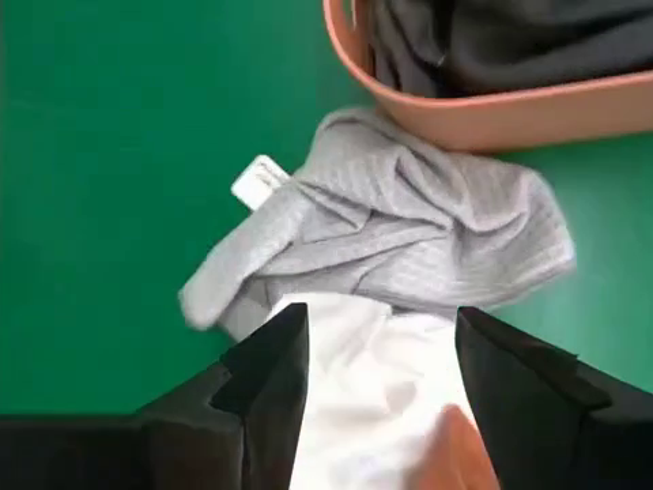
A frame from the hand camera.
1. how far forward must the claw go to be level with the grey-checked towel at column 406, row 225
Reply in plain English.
Counting only the direction the gripper points, the grey-checked towel at column 406, row 225 is ahead of the jaw tips by 5.3 inches.
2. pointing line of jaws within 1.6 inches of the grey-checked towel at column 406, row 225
Yes.
